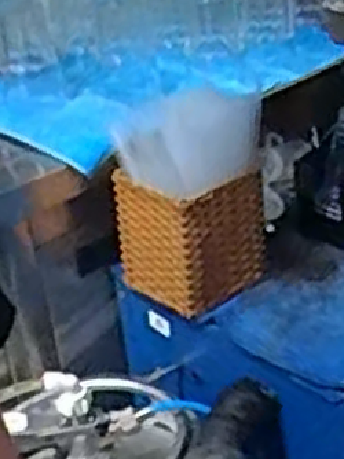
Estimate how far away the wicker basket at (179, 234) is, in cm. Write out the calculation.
Edges: (118, 241), (265, 241)
Physical size ≈ 16.5 cm
Size in the image = 265 − 118 = 147 px
Focal length ≈ 970 px
Depth = focal length × physical size ÷ size in the image = 970 × 16.5 ÷ 147 = 108.9 cm
